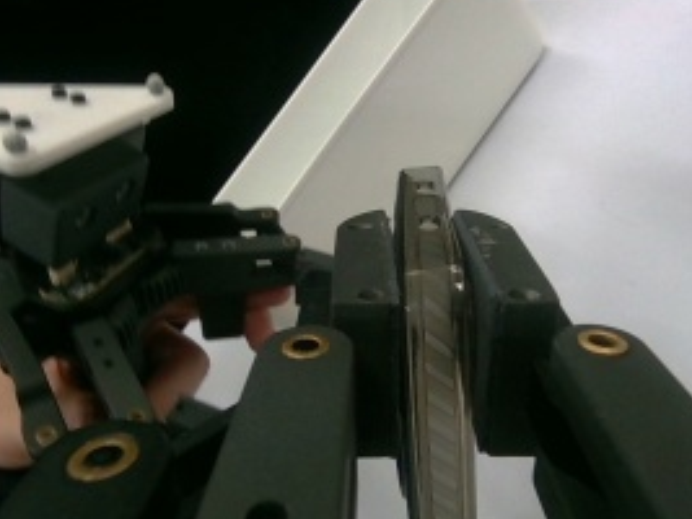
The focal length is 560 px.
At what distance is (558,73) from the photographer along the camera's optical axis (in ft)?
1.20

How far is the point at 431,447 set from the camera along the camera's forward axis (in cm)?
8.7

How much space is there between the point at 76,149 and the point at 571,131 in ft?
0.89

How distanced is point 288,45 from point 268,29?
4.8cm

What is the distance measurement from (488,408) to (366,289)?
0.03 metres

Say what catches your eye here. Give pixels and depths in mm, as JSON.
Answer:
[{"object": "case", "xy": [434, 478], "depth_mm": 88}, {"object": "tray", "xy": [403, 105], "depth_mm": 337}]

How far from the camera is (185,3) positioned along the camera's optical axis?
1.02m

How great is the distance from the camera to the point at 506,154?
1.186ft

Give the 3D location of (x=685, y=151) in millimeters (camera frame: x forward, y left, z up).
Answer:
(264, -165, 52)

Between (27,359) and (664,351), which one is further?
(664,351)

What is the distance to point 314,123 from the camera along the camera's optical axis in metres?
0.41

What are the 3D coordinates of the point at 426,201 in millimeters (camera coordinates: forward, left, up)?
(114, -17, 12)

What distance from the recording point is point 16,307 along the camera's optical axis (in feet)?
0.60

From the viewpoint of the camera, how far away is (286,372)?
7.1cm

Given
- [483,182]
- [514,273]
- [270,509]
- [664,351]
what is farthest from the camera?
[483,182]

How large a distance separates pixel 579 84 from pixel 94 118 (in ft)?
0.95

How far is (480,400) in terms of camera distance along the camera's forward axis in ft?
0.27

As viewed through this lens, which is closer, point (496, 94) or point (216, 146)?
point (496, 94)
